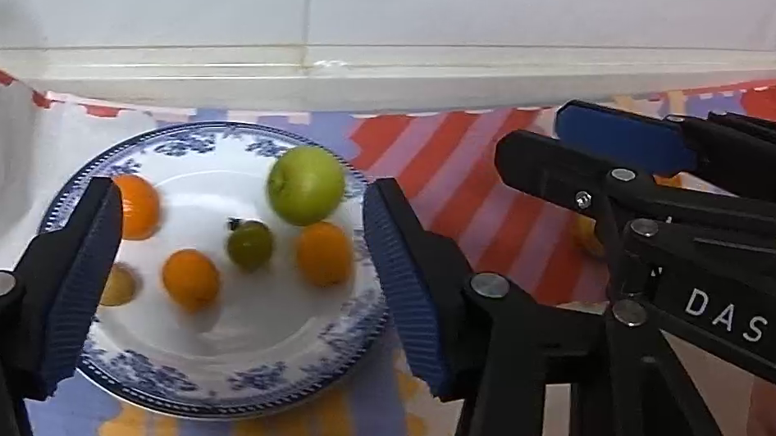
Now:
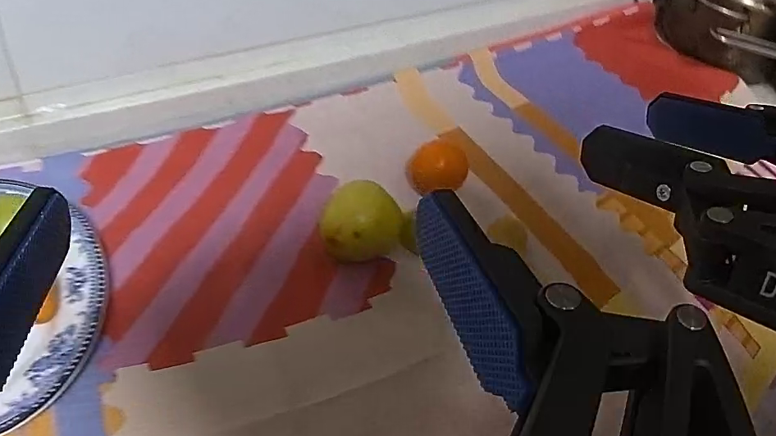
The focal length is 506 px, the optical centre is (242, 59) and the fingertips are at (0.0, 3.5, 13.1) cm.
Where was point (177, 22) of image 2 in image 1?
[473, 7]
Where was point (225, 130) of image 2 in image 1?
[484, 118]
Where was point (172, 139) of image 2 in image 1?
[439, 117]
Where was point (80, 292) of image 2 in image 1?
[370, 256]
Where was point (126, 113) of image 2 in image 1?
[403, 83]
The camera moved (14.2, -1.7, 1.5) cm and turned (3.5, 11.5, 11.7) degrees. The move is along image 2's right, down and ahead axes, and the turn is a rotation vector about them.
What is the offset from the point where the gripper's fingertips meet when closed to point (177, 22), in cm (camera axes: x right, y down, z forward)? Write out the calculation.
In image 1: (473, 7)
Lens distortion: too large to triangulate
Estimated depth ~ 37.6 cm
Right of the camera = (x - centre x) * depth / focal length = (177 - 242) * 37.6 / 506 = -4.8 cm
Down from the camera = (y - centre y) * depth / focal length = (22 - 59) * 37.6 / 506 = -2.7 cm
Offset = (right, down, depth) - fingertips = (-4.8, -2.7, 37.6) - (0.0, 3.5, 13.1) = (-4.8, -6.2, 24.5) cm
Between the fingers? no
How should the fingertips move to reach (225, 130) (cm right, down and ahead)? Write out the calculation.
In image 1: (484, 118)
Lens distortion: too large to triangulate
Estimated depth ~ 39.6 cm
Right of the camera = (x - centre x) * depth / focal length = (225 - 242) * 39.6 / 506 = -1.3 cm
Down from the camera = (y - centre y) * depth / focal length = (130 - 59) * 39.6 / 506 = 5.6 cm
Offset = (right, down, depth) - fingertips = (-1.3, 5.6, 39.6) - (0.0, 3.5, 13.1) = (-1.3, 2.1, 26.5) cm
Between the fingers? no
